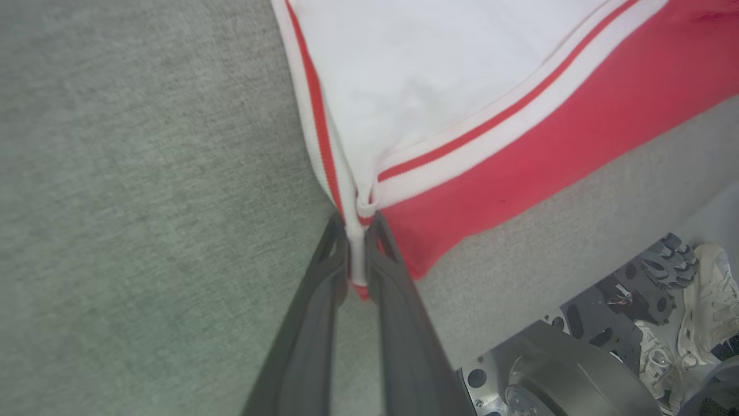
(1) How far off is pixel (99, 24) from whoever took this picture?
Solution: Around 8.1 cm
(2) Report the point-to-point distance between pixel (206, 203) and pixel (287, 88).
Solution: Around 4.8 cm
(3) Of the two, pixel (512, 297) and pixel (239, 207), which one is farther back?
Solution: Pixel (512, 297)
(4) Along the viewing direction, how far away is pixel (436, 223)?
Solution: Around 11.4 cm
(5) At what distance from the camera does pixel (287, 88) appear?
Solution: Around 9.6 cm
